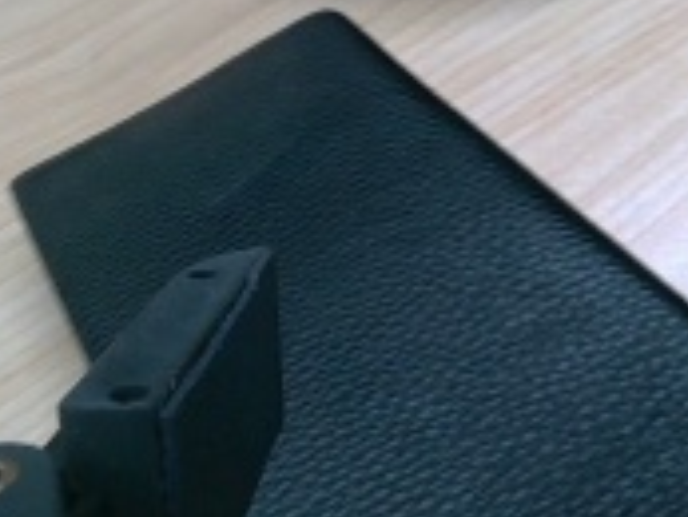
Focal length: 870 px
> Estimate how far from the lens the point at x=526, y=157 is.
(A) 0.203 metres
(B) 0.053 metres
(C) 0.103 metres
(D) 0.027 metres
(A)
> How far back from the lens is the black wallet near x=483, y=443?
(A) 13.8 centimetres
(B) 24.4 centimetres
(A)
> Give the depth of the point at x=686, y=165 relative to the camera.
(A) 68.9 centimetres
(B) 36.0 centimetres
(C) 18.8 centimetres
(C)
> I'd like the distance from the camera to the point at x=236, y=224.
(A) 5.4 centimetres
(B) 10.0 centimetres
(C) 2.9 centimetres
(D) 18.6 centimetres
(D)
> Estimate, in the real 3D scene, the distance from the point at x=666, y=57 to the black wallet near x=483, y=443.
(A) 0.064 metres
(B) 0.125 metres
(B)
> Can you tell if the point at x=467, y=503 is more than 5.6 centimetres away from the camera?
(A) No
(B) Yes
(B)
